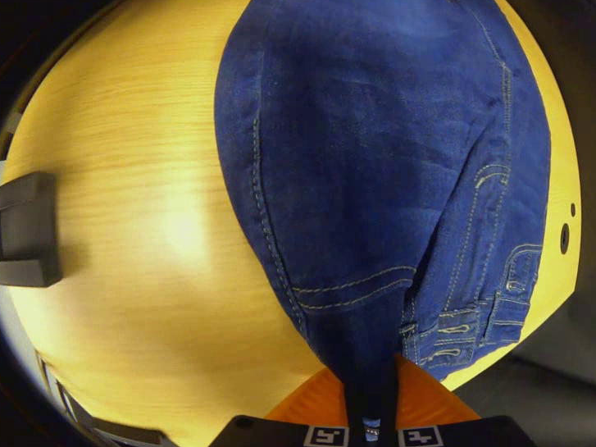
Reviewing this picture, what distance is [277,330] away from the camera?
0.114m

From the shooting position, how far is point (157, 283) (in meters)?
0.098

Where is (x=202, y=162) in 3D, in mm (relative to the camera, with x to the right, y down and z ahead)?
(-40, -28, 102)

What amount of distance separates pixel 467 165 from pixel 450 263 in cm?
7.0

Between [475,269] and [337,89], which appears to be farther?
[475,269]

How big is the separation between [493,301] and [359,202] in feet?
0.524

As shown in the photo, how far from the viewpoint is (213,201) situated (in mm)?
104

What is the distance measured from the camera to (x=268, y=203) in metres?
0.097

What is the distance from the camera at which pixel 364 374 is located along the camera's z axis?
10.2cm

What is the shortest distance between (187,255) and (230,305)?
1.19 inches

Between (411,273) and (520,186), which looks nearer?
(411,273)

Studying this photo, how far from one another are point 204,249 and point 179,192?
28mm

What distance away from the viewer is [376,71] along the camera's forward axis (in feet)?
0.347

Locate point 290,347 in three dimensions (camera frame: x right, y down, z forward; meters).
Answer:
(-0.007, 0.068, 0.116)

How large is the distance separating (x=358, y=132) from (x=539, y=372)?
720 millimetres

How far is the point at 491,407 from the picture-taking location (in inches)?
12.48

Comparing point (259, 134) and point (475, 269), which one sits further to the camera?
point (475, 269)

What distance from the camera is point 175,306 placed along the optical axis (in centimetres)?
10.0

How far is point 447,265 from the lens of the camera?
0.128 metres

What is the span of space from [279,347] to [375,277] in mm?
61

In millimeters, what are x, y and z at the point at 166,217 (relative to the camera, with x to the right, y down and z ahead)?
(-55, -3, 98)
